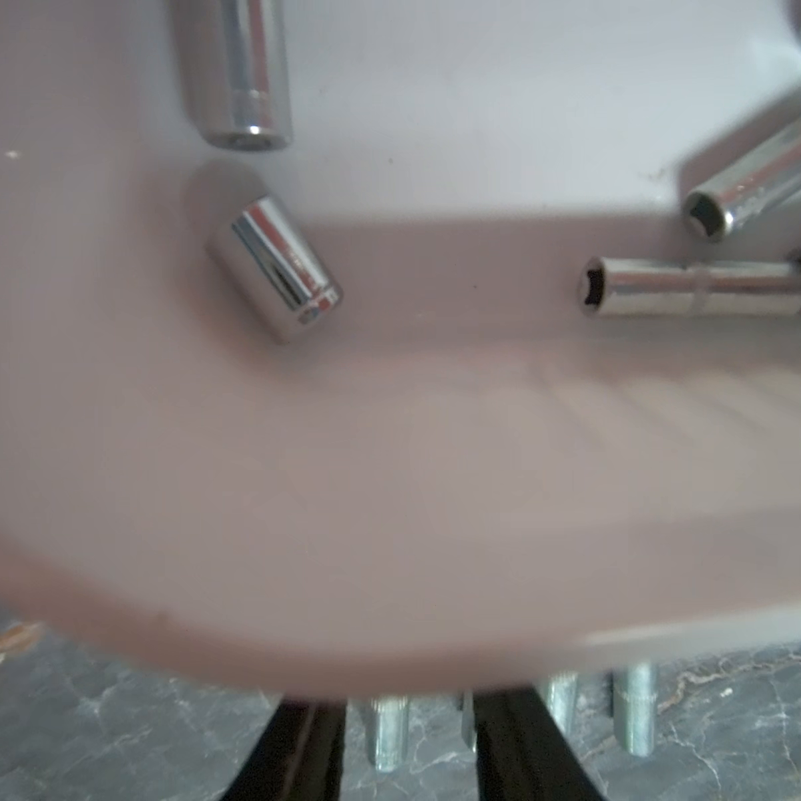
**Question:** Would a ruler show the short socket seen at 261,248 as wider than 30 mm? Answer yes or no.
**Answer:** No.

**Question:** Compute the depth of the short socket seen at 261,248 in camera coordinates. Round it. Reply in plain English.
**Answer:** The range from the camera to the short socket seen at 261,248 is 8 cm.

